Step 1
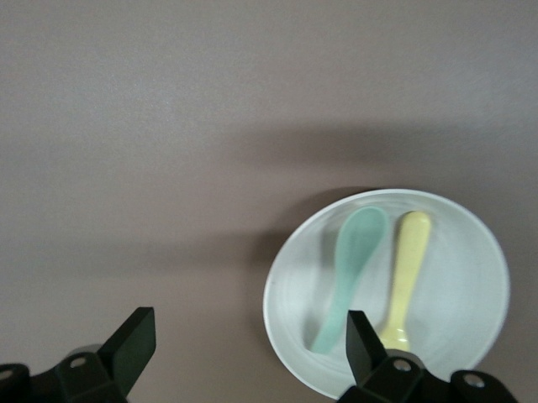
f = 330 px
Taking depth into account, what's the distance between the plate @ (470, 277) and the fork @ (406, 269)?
6.1 cm.
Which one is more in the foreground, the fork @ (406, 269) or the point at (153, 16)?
The point at (153, 16).
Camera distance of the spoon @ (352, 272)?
27.2 cm.
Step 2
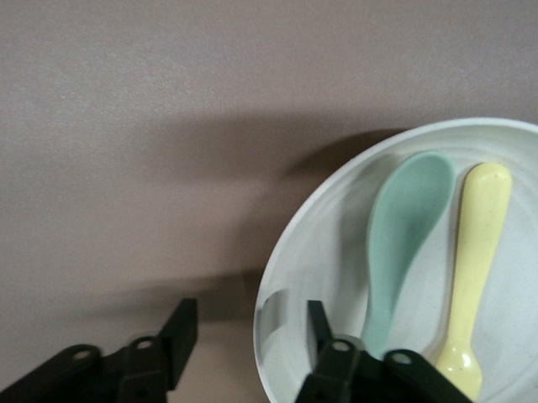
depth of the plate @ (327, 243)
17.3 cm.
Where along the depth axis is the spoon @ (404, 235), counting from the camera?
16.2 cm.
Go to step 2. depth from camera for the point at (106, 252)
16.3 cm.
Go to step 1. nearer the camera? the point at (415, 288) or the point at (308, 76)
The point at (308, 76).
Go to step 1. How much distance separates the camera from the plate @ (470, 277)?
28.4 cm.
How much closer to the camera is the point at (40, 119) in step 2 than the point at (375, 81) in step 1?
10.6 cm.
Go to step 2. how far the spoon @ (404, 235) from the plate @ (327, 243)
3.8 cm.
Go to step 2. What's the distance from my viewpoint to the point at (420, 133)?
14.2 cm.
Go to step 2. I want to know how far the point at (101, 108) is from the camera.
14.8 cm.
